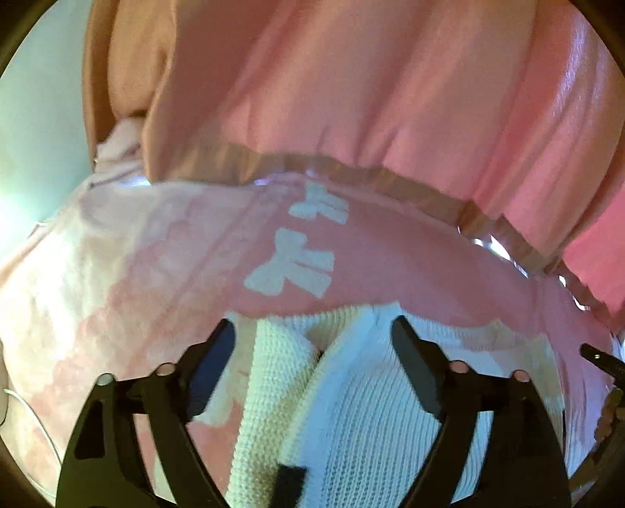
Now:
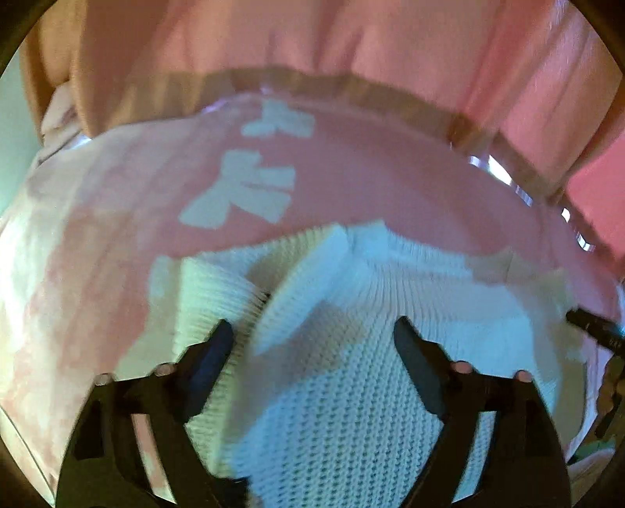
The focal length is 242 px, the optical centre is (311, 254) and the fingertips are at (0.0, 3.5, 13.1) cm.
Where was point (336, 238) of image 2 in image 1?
[367, 315]
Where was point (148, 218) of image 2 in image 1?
[215, 277]
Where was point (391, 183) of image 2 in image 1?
[407, 268]
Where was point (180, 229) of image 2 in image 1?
[244, 292]
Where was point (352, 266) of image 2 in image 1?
[376, 335]
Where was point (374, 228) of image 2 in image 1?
[392, 306]
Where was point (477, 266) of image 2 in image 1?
[468, 336]
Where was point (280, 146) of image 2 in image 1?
[322, 230]
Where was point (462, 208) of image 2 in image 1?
[462, 288]
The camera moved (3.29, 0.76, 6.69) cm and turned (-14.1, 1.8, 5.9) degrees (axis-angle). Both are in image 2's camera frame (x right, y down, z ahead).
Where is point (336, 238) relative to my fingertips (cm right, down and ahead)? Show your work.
Match in image 1: (367, 315)
Lens distortion: too large to triangulate
Estimated depth ~ 16.7 cm
Right of the camera = (x - centre x) * depth / focal length = (336 - 311) * 16.7 / 242 = 1.7 cm
Down from the camera = (y - centre y) * depth / focal length = (238 - 254) * 16.7 / 242 = -1.1 cm
From the fingertips = (right, down, depth) - fingertips = (1.7, -1.1, 16.7) - (0.0, 3.5, 13.1) = (1.7, -4.6, 3.6) cm
Between the fingers? no
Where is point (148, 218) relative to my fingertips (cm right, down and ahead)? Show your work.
Match in image 1: (215, 277)
Lens distortion: too large to triangulate
Estimated depth ~ 17.6 cm
Right of the camera ~ -14.3 cm
Down from the camera ~ -3.2 cm
From the fingertips = (right, down, depth) - fingertips = (-14.3, -3.2, 17.6) - (0.0, 3.5, 13.1) = (-14.3, -6.7, 4.5) cm
Between the fingers? no
